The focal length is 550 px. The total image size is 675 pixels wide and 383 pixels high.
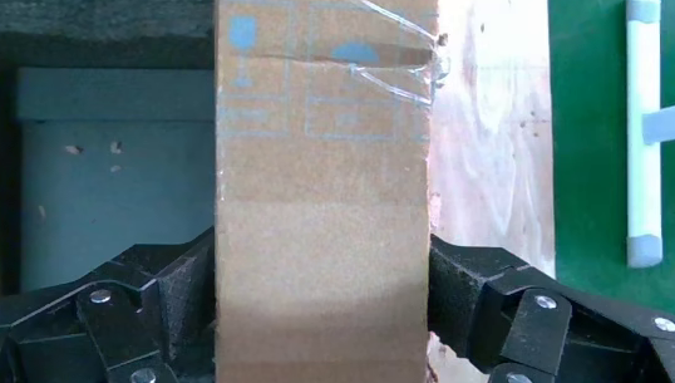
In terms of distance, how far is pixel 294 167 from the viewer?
0.419ft

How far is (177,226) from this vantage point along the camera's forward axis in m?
0.507

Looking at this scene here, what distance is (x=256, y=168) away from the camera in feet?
0.415

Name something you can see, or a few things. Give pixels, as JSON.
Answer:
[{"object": "cardboard box", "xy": [325, 196]}, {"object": "flat grey panel", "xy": [112, 182]}]

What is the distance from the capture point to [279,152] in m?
0.127

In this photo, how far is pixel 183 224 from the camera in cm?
50.8
